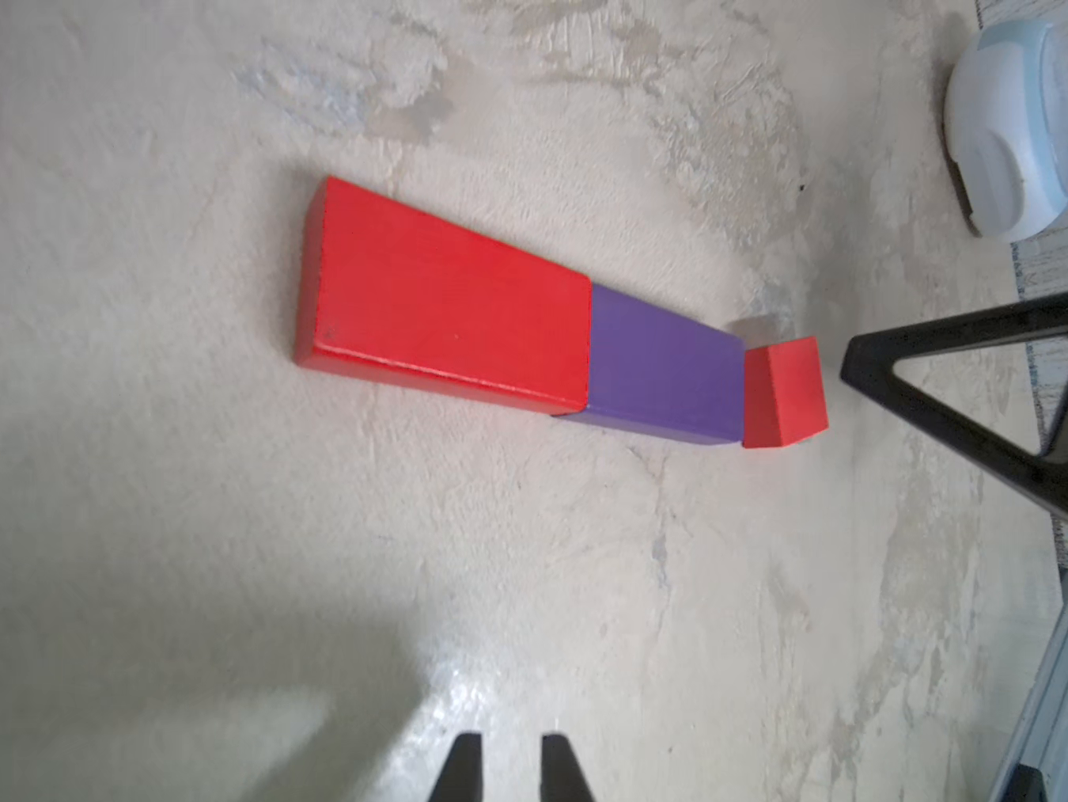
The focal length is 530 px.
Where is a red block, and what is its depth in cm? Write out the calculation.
Pixel: (429, 308)
Edges: (431, 391), (462, 228)
Apparent size = sqrt((462 - 431)**2 + (391 - 228)**2) = 166 px
Actual size ~ 3.1 cm
Depth = focal length * actual size / apparent size = 530 * 3.1 / 166 = 9.9 cm
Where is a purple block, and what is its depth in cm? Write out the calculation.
Pixel: (667, 367)
Edges: (651, 434), (677, 315)
Apparent size = sqrt((677 - 651)**2 + (434 - 315)**2) = 122 px
Actual size ~ 3.3 cm
Depth = focal length * actual size / apparent size = 530 * 3.3 / 122 = 14.3 cm
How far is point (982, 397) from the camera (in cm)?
32.7
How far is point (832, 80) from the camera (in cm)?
22.7
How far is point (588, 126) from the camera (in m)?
0.14
